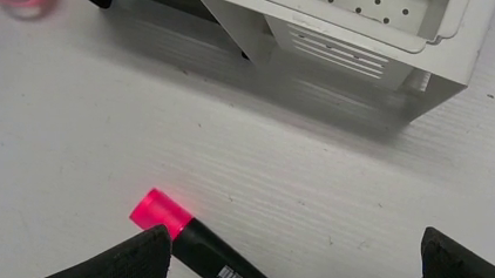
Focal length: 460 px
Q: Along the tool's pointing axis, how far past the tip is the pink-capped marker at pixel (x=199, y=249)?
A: 6.8 cm
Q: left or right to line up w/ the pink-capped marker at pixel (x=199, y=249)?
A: left
